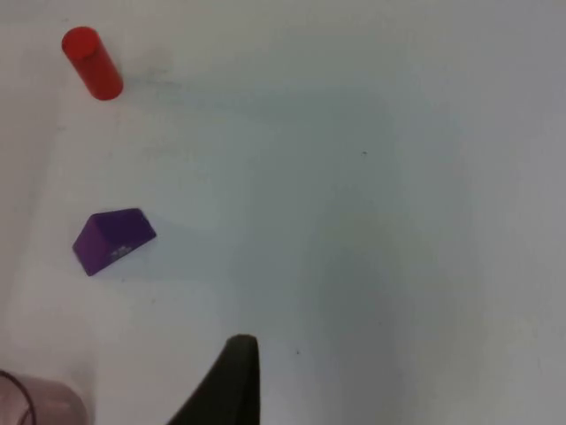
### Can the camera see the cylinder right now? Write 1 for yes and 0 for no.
1

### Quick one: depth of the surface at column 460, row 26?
Around 48.3 cm.

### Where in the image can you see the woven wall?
Not in view.

